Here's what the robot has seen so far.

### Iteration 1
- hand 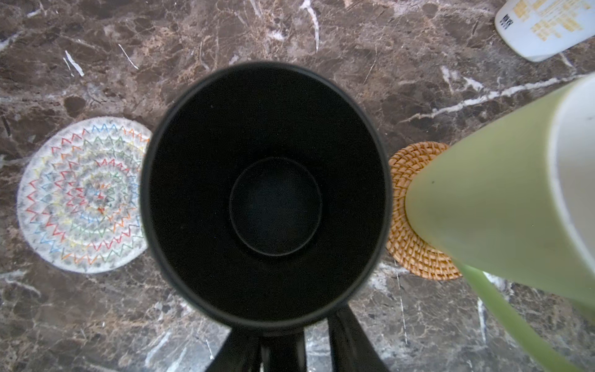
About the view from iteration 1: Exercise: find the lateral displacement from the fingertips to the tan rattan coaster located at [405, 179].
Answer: right by 0.089 meters

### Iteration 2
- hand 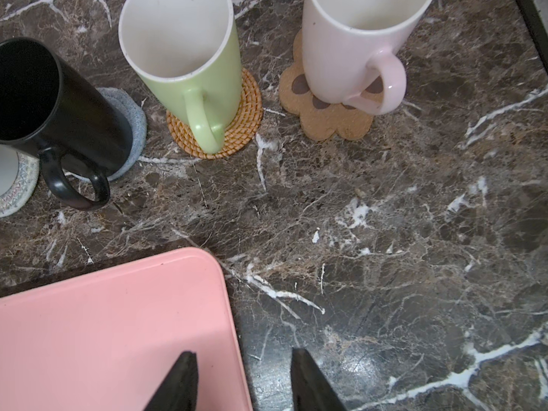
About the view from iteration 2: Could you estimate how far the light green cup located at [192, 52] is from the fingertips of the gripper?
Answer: 0.248 meters
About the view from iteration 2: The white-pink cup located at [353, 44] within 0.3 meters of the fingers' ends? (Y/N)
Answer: Y
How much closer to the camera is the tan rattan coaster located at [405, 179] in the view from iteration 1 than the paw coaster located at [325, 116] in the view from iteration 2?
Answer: 0.087 meters
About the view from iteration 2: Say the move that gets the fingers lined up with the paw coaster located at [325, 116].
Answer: right by 0.082 meters, up by 0.059 meters
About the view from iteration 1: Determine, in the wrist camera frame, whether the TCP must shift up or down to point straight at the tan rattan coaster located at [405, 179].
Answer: up
